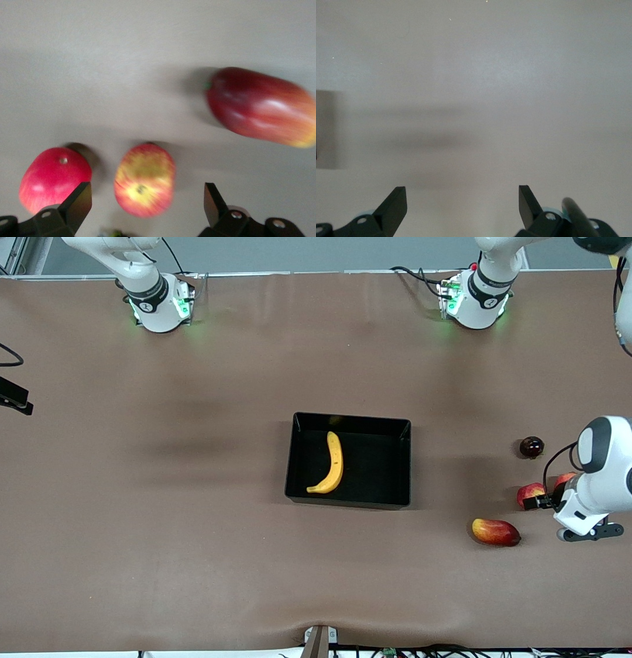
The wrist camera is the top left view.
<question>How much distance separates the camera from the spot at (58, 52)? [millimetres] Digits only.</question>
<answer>228</answer>
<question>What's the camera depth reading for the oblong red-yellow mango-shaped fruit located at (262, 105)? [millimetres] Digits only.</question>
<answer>167</answer>
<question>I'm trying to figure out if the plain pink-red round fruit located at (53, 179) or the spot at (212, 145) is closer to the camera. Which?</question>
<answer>plain pink-red round fruit located at (53, 179)</answer>
